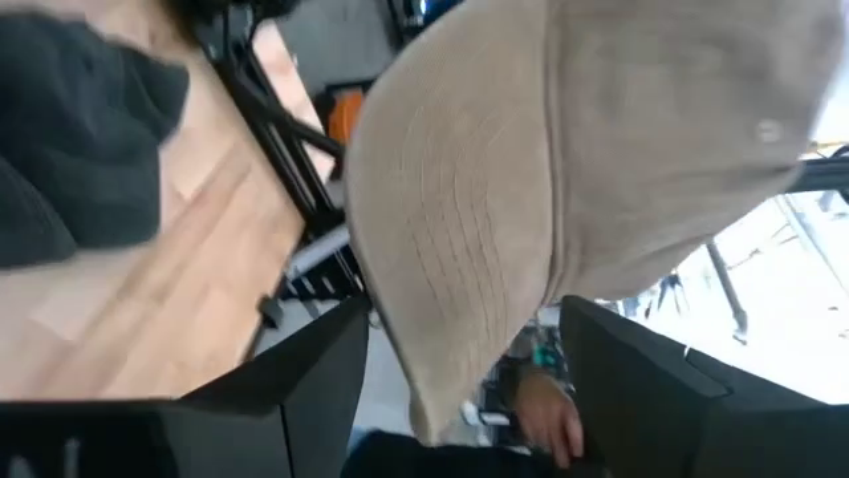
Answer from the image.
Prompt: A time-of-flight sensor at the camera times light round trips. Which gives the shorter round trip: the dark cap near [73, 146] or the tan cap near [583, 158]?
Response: the tan cap

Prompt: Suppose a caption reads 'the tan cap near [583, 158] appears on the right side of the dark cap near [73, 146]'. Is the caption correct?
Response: yes

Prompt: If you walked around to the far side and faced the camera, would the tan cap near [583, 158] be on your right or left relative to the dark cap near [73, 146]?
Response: left

